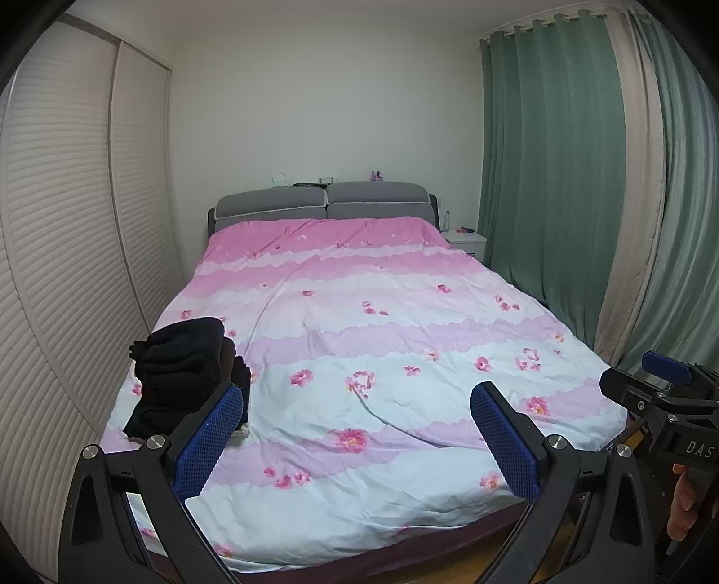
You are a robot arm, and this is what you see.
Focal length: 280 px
- Quick one: depth of point (142, 428) in metres?
- 0.48 meters
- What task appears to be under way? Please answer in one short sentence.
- The task appears to involve folding or stacking dark garments on the bed.
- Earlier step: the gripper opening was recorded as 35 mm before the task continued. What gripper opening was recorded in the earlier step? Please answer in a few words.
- It was 35 mm.
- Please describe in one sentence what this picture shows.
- The picture shows a bedroom in which a bed with a pink, white and lilac floral cover holds a pile of dark folded fabric, with gripper jaws visible in the foreground.
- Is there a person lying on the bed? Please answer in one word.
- No
